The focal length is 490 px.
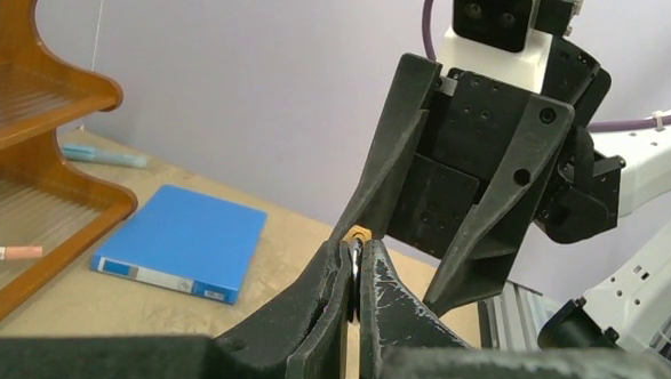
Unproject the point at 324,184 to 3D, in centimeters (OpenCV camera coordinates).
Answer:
(-1.7, -0.9, 81.3)

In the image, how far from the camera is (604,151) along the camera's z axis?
0.355 metres

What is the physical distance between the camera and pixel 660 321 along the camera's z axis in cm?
44.5

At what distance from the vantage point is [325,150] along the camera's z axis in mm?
793

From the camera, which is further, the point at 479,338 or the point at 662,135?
the point at 479,338

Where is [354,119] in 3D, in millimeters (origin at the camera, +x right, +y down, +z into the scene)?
(32, -110, 764)

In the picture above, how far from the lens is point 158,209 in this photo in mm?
694

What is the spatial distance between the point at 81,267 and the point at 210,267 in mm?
135

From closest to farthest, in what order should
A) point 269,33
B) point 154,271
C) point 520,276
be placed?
1. point 154,271
2. point 269,33
3. point 520,276

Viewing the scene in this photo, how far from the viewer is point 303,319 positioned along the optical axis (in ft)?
0.286

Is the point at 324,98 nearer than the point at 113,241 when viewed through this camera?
No

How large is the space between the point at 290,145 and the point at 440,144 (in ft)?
1.849

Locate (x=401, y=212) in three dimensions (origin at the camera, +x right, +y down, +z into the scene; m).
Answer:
(0.037, 0.013, 0.269)

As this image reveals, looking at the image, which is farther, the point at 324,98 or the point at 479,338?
the point at 324,98

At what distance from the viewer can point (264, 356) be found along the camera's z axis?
69 mm

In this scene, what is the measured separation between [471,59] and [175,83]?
2.143 ft

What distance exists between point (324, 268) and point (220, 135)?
2.428 feet

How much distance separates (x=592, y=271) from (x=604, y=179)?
1.703 feet

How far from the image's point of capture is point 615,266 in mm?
761

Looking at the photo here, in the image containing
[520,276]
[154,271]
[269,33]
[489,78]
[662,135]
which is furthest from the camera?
[520,276]

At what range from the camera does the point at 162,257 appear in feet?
1.955

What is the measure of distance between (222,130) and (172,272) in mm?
311

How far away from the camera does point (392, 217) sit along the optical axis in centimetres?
27.1
